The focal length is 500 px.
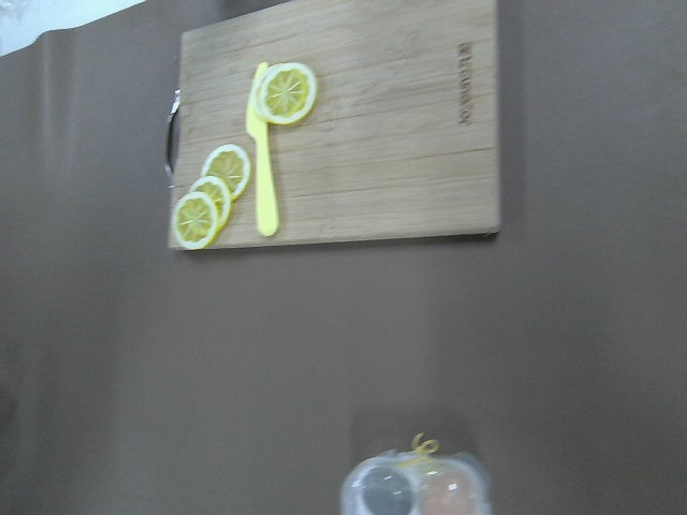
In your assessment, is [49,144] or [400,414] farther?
[49,144]

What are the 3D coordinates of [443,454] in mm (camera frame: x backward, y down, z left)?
(-389, 156, -78)

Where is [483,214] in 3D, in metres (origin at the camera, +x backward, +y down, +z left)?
(-0.382, -0.032, -0.107)

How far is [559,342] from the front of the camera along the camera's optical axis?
36.5 cm

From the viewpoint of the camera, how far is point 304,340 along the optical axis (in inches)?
17.84

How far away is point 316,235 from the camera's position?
1.450 feet

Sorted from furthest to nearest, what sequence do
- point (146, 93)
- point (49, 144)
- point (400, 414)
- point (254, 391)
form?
point (49, 144) > point (146, 93) > point (254, 391) > point (400, 414)

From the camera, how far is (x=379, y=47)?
0.44 meters

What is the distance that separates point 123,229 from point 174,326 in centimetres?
13.6

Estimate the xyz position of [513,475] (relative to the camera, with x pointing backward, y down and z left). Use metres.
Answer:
(-0.367, 0.163, -0.125)

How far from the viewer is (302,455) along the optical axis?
17.35 inches

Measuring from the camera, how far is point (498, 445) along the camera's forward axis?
37.4 cm

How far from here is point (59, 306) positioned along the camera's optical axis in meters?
0.60

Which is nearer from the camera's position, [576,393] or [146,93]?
[576,393]

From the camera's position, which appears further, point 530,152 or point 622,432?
point 530,152

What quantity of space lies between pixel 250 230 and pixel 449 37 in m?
0.24

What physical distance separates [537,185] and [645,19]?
142 mm

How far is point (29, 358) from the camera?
0.61 metres

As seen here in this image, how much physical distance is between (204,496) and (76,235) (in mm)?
340

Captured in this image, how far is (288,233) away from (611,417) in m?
0.29

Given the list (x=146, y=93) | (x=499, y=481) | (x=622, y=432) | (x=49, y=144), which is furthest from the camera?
(x=49, y=144)

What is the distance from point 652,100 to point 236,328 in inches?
15.64

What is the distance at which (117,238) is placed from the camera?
1.865 feet
